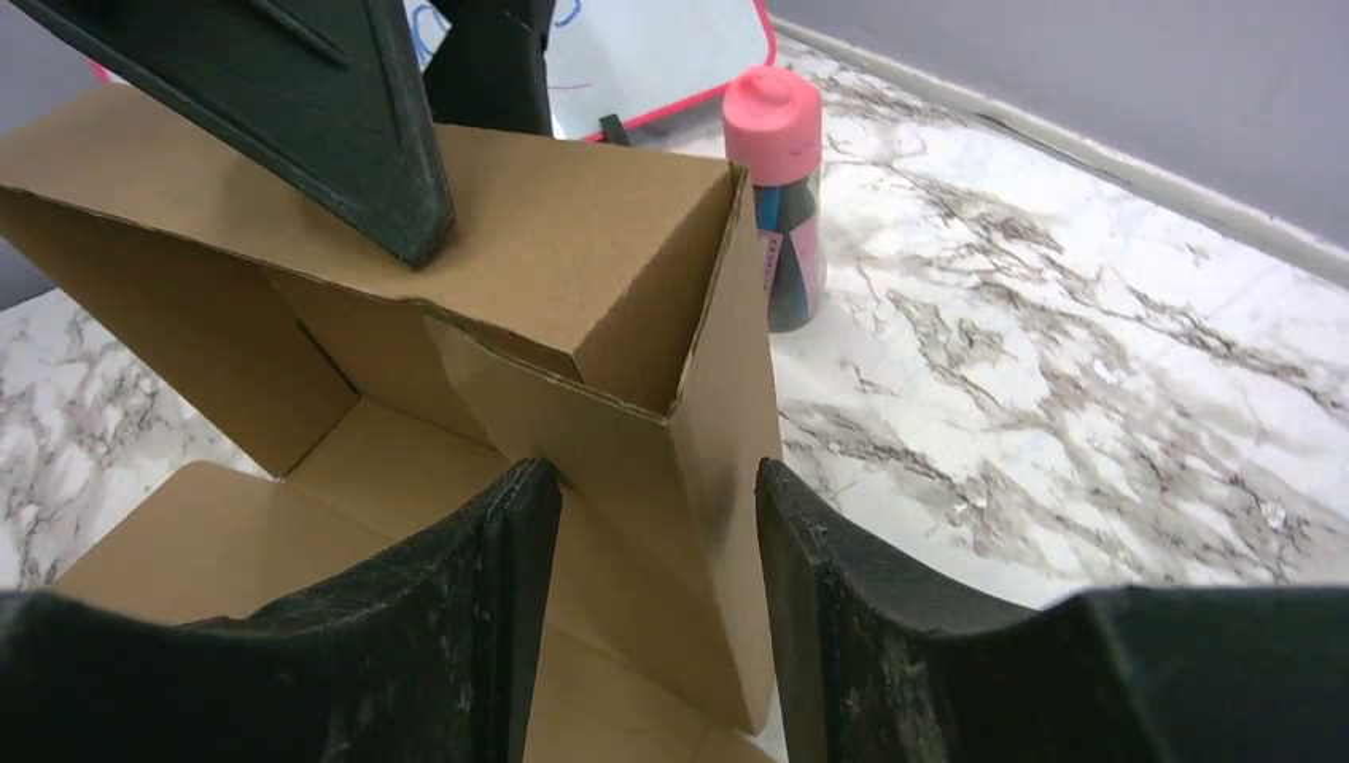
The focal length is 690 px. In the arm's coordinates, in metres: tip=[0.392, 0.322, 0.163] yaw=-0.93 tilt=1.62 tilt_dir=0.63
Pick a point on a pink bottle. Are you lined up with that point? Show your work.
Pink bottle: pixel (775, 175)
Going straight down, the gripper lands at: (654, 473)
Offset right in the image ≈ 0.043 m
Offset up in the image ≈ 0.179 m
Image right, in the arm's axes = (cos(yaw), sin(yaw)) = (cos(-0.93), sin(-0.93)) = (0.598, -0.802)
Image up, in the arm's axes = (-sin(yaw), cos(yaw)) = (0.802, 0.598)
Move = offset right × image right + offset up × image up = 0.043 × (0.598, -0.802) + 0.179 × (0.802, 0.598) = (0.169, 0.073) m
New position = tip + move = (0.392, 0.322) + (0.169, 0.073) = (0.561, 0.395) m
Distance to move = √(0.169² + 0.073²) = 0.184 m
Lined up (within 0.02 m)? 0.184 ≥ 0.02, so no
